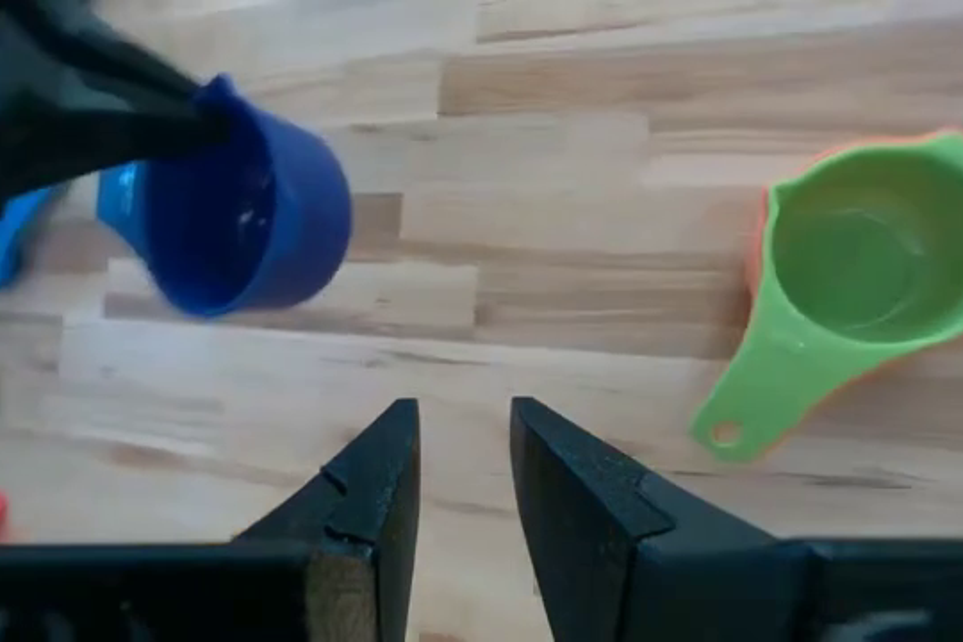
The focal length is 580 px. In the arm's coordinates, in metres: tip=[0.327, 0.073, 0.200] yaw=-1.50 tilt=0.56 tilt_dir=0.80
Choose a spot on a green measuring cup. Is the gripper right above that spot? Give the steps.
Green measuring cup: at (865, 284)
Going straight down, the gripper lands at: (590, 376)
Offset right in the image ≈ 0.120 m
Offset up in the image ≈ 0.044 m
Image right, in the arm's axes = (cos(yaw), sin(yaw)) = (cos(-1.50), sin(-1.50)) = (0.071, -0.997)
Image up, in the arm's axes = (-sin(yaw), cos(yaw)) = (0.997, 0.071)
Move = offset right · image right + offset up · image up = 0.120 · (0.071, -0.997) + 0.044 · (0.997, 0.071) = (0.052, -0.117) m
Goal = tip + move = (0.327, 0.073) + (0.052, -0.117) = (0.379, -0.044) m
Length of the move = √(0.052² + (-0.117)²) = 0.128 m
Lined up (within 0.02 m)? 0.128 ≥ 0.02, so no
